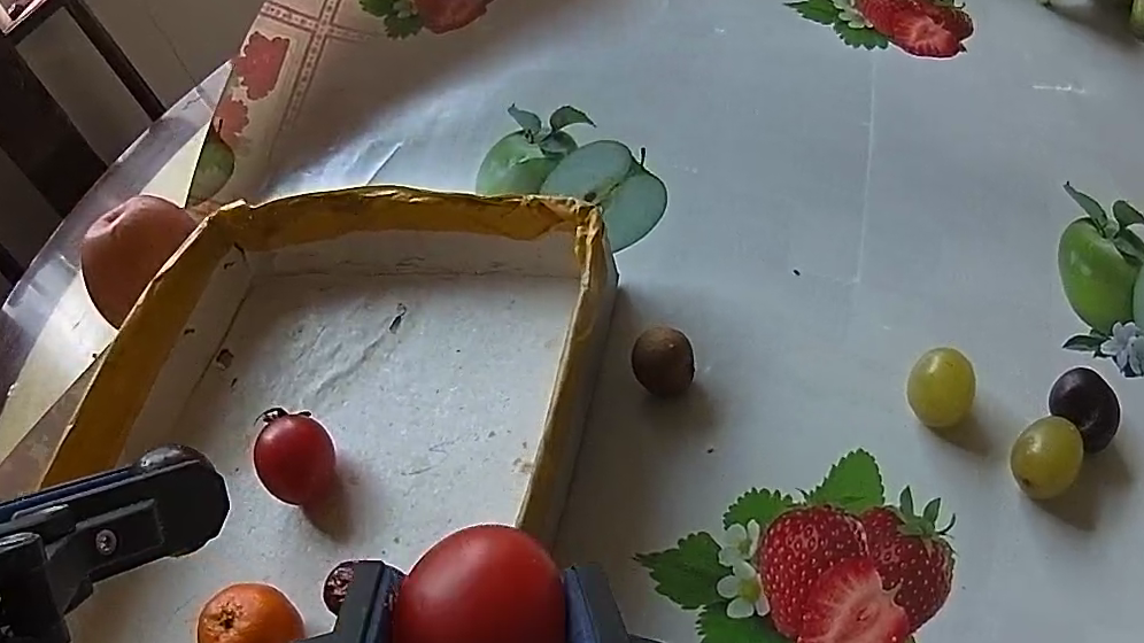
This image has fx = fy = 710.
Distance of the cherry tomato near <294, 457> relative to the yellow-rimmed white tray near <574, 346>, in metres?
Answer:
They're about 0.103 metres apart.
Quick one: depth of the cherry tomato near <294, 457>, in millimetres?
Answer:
238 millimetres from the camera.
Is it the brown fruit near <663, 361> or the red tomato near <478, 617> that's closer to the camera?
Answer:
Closer: the red tomato
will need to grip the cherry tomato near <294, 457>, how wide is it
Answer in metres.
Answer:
I'd put it at 0.031 metres.
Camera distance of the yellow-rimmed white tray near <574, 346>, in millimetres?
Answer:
Approximately 206 millimetres.
